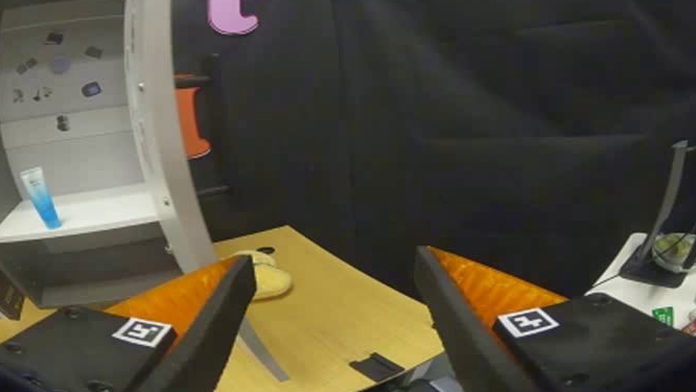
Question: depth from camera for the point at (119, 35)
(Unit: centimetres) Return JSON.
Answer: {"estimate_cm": 61.3}

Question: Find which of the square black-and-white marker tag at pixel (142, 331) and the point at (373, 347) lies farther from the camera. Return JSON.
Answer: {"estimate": "point at (373, 347)"}

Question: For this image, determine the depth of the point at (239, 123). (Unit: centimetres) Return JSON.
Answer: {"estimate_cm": 107.4}

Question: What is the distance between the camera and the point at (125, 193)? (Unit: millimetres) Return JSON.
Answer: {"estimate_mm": 664}

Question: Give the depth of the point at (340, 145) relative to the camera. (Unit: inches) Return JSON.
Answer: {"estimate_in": 51.5}

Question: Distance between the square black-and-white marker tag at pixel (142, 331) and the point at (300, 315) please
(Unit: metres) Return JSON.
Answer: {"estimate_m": 0.704}

